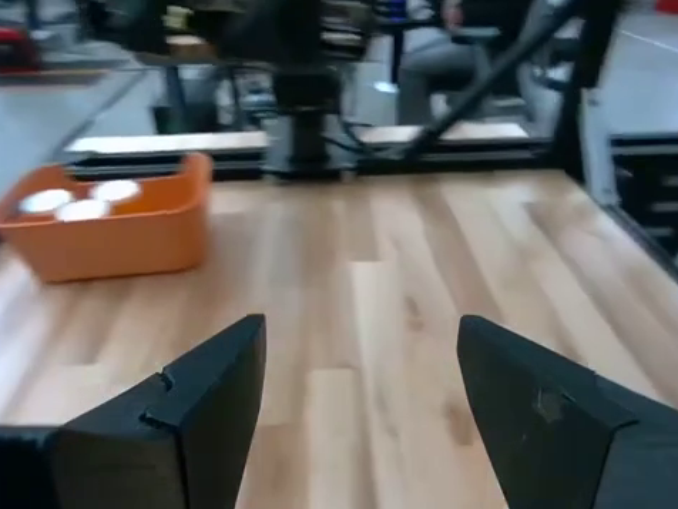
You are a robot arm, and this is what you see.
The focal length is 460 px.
How far is point (311, 424) from where the picture was taken?
=> 329 mm
Depth estimate for point (445, 365), please.
=> 371 mm
Which has the lower depth value, point (423, 351) or point (486, 230)?
=> Point (423, 351)
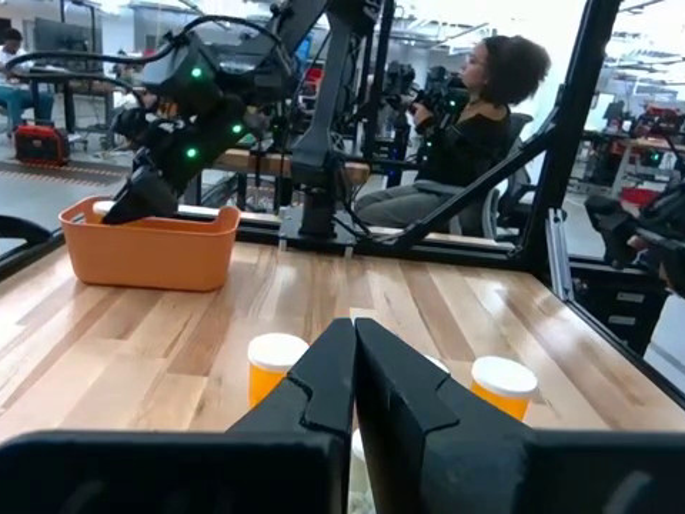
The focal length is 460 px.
How far is point (637, 177) from where the picture was taken?
=> 4671 mm
Depth estimate for point (54, 203), please.
=> 3384 mm
Which has the lower depth value, point (288, 22) or point (408, 240)?
=> Point (288, 22)
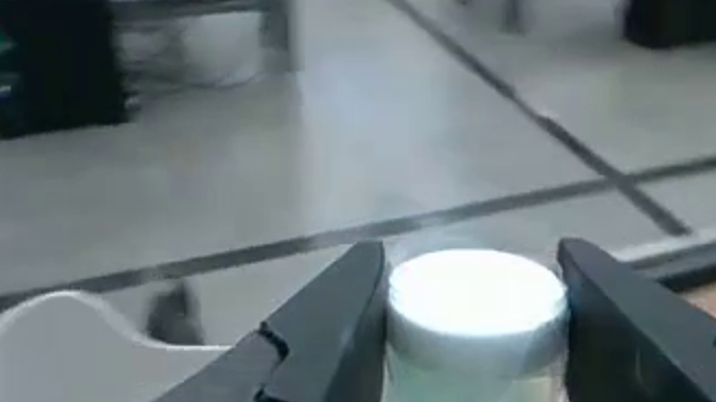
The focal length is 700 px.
How far is point (446, 390) from where the picture was taken?
=> 95 mm
Depth estimate for point (396, 44), please.
=> 3300 mm
Which has the lower depth value, point (81, 210) or point (373, 42)?
=> Point (81, 210)
